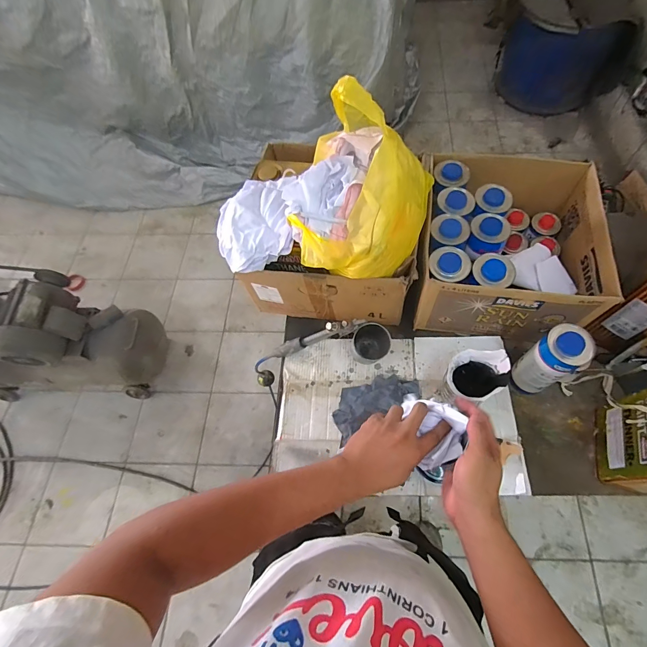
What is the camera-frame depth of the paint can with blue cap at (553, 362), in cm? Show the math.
Edges: (517, 391), (588, 333)
Actual span across the line of sight ≈ 18.8 cm
Apparent span = √((588 − 517)² + (391 − 333)²) = 92 px
Focal length ≈ 340 px
Distance from the camera = focal length × actual span ÷ apparent span = 340 × 18.8 ÷ 92 = 69.5 cm
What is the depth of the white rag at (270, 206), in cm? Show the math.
Edges: (217, 244), (359, 172)
Actual span across the line of sight ≈ 30.3 cm
Apparent span = √((359 − 217)² + (244 − 172)²) = 159 px
Distance from the camera = focal length × actual span ÷ apparent span = 340 × 30.3 ÷ 159 = 64.8 cm
